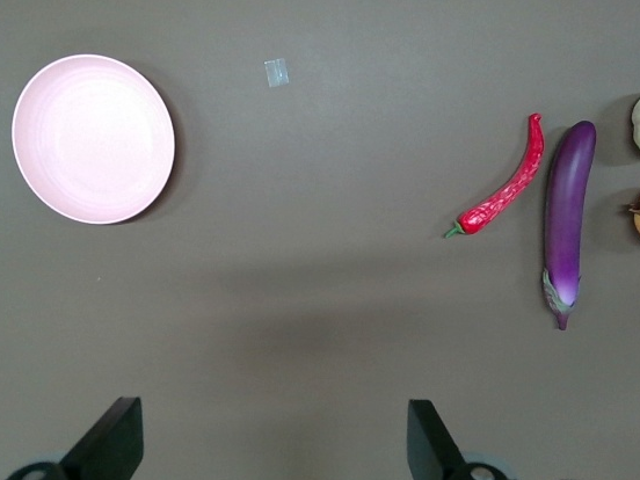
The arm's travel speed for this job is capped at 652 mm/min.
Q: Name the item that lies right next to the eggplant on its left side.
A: A red chili pepper lies just to the left of the eggplant.
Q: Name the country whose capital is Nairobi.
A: Kenya
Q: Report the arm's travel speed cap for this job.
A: The arm's travel speed is capped at 652 mm/min.
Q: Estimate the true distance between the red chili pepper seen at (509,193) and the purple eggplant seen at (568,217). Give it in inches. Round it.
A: 3
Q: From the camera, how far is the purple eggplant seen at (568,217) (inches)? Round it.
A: 20
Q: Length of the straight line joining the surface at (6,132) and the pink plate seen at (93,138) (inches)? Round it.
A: 5
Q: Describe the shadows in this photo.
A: Soft shadows fall beside the objects, and a blurry darker patch lies across the lower middle of the surface.
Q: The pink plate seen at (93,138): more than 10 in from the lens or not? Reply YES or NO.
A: YES
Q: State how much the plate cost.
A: Can't tell from the photo.
